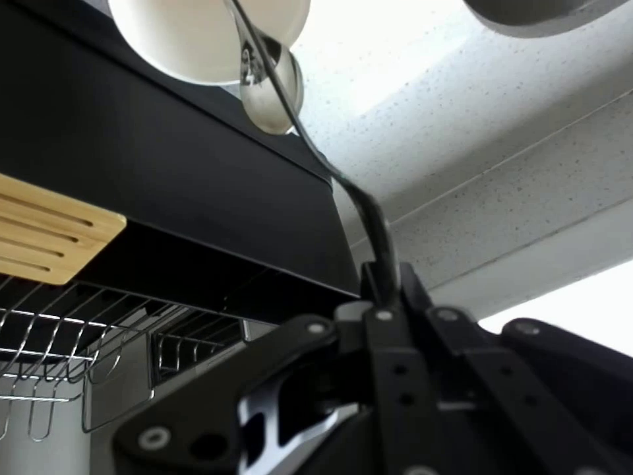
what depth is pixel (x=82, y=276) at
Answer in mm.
Close to 238 millimetres.
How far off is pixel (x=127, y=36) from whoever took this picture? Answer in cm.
21.2 centimetres, roughly.
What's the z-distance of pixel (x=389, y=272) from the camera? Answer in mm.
154 millimetres, roughly.
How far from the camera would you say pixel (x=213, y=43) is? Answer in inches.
About 9.7 inches.
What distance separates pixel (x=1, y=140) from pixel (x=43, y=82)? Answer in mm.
roughly 46 millimetres
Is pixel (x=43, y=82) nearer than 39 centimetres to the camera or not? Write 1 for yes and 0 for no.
1
